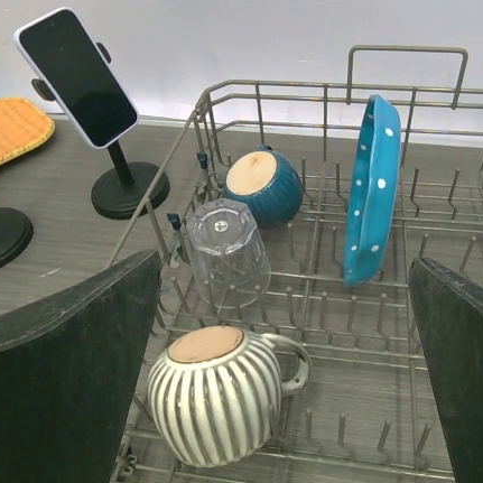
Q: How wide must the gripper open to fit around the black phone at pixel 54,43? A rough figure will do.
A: I'd say 7 cm.
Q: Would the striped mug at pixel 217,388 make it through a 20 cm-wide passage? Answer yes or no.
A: yes
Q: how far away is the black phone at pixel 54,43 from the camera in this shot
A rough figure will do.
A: Roughly 47 cm.
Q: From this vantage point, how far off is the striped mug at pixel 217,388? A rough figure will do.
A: Roughly 30 cm.
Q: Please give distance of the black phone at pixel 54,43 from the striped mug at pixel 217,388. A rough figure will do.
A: approx 40 cm
